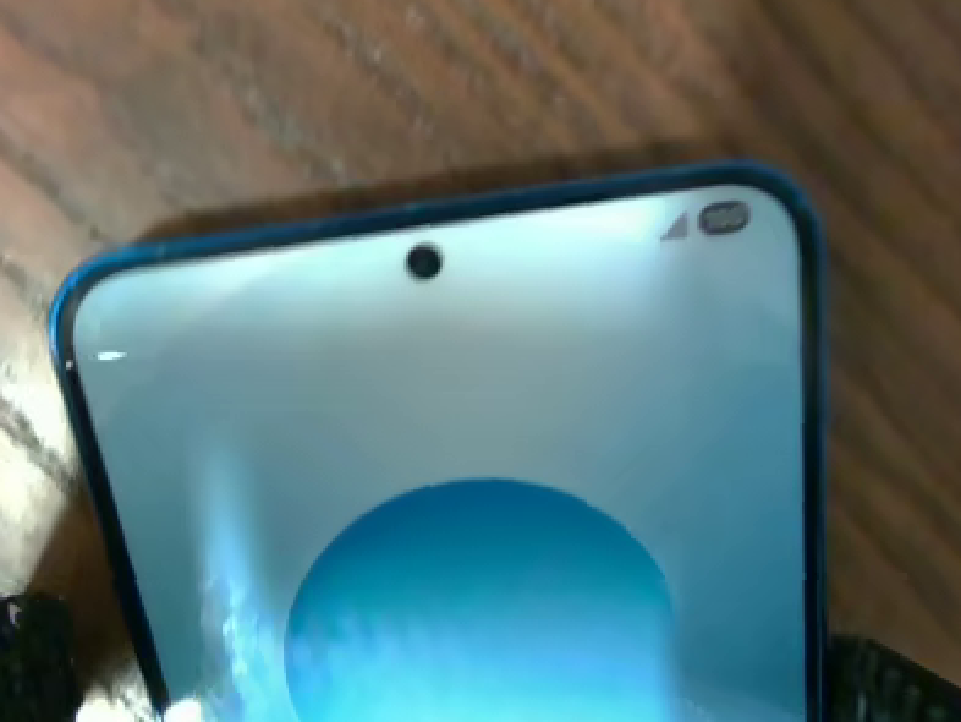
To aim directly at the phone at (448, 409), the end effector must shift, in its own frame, up.
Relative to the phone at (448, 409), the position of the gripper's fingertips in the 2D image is lower.
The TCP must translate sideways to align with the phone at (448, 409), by 0.2 cm right.
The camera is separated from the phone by 8.5 cm.
